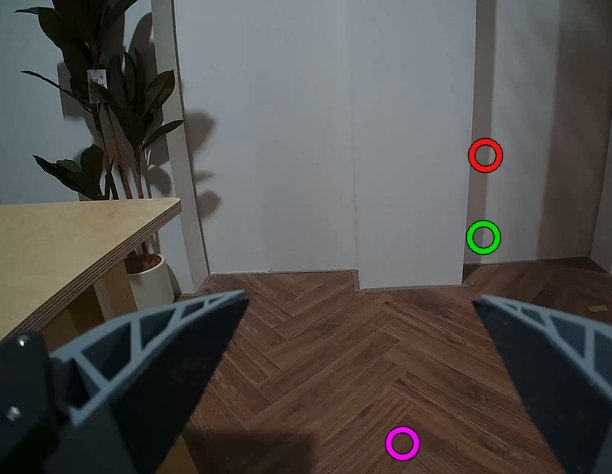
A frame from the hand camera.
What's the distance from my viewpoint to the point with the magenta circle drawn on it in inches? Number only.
36.9
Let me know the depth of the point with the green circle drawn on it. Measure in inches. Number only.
67.9
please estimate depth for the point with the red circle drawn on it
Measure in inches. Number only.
61.8
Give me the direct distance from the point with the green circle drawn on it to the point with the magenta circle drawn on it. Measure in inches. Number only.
45.7
